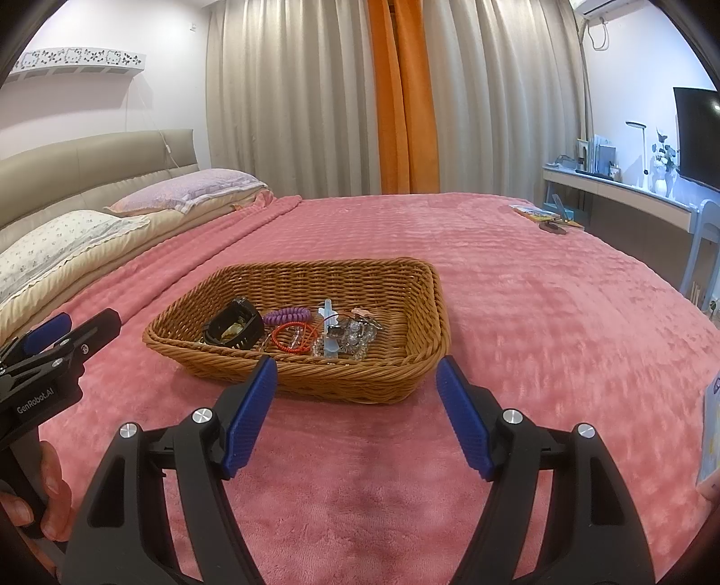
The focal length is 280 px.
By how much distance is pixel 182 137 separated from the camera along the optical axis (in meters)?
1.288

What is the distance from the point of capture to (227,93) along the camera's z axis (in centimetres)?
163.9

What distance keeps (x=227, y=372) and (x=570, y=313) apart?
402 millimetres

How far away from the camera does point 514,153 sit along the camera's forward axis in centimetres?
162.0

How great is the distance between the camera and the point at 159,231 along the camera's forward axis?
663 millimetres

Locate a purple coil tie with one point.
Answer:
[288,315]

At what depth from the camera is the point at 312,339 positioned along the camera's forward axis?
260mm

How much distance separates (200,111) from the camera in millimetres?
1622

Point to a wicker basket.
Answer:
(428, 315)

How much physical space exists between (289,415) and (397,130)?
193.5cm

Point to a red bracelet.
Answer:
[293,338]

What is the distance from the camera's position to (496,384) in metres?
0.213

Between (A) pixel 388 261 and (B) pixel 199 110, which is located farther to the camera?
(B) pixel 199 110

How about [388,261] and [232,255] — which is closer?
[388,261]

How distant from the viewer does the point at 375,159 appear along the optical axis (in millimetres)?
1789

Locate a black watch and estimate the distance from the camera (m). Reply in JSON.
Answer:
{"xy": [234, 324], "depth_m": 0.285}

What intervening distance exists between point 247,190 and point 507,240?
115.7cm

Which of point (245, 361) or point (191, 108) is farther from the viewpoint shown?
point (191, 108)

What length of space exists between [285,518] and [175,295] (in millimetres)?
447

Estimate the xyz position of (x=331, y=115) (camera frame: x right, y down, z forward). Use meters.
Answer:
(-0.191, -1.255, 1.672)

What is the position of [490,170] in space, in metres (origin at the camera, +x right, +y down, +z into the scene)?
(0.954, -0.887, 1.710)
